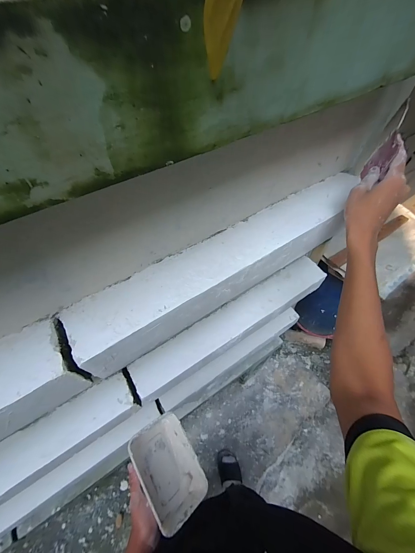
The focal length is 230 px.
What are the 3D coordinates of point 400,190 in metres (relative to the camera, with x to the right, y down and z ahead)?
(0.281, -0.126, 0.332)

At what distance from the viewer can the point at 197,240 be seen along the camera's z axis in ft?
1.254

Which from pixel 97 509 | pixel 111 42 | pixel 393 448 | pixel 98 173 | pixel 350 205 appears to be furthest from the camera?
pixel 97 509

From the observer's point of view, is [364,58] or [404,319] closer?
[364,58]

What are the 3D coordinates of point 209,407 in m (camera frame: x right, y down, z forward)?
(0.012, 0.805, 1.402)

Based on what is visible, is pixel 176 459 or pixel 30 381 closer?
pixel 30 381

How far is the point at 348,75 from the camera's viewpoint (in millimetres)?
186

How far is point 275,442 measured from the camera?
4.263ft

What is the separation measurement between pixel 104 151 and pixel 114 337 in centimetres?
23.2

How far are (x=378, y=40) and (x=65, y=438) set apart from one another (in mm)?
723

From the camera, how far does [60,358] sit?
0.279 m

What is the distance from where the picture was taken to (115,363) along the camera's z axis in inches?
12.80

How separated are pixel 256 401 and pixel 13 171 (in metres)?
1.609

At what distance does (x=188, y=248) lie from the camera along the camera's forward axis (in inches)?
14.91

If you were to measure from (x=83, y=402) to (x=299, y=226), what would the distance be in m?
0.576

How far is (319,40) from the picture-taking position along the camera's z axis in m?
0.151

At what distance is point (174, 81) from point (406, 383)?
207.0 centimetres

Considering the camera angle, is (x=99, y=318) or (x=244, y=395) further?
(x=244, y=395)

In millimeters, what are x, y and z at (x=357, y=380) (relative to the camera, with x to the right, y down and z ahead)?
(225, 156, 342)

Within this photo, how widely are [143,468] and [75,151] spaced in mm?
559

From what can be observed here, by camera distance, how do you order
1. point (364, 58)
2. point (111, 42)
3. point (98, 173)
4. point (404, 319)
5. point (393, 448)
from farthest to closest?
point (404, 319), point (393, 448), point (364, 58), point (98, 173), point (111, 42)

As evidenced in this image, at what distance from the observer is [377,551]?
8.07 inches

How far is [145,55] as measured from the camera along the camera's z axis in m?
0.107
